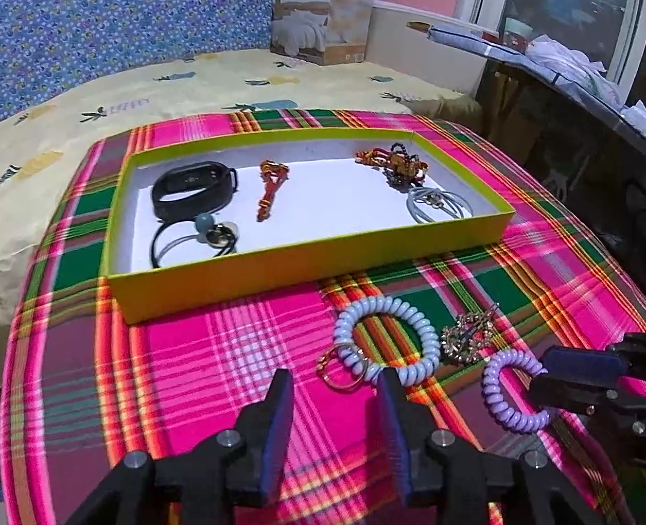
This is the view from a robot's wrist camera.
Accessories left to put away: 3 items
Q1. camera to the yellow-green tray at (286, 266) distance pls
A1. About 16.0 cm

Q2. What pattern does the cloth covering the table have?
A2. Plaid

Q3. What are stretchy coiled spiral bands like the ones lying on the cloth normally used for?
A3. Tying back hair

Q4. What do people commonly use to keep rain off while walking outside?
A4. An umbrella

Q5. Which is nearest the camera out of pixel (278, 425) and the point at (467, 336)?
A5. Pixel (278, 425)

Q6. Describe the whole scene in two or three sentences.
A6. A shallow yellow-green box lid holding a black wristband and small accessories sits on a table covered with a bright cloth. More accessories, including two coiled bands, lie on the cloth in front of it, with black gripper fingers nearby. A bed with a light printed sheet is in the background.

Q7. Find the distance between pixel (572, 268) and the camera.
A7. About 24.4 cm

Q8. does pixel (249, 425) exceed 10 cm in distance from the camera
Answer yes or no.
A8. No

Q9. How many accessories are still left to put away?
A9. 3 items

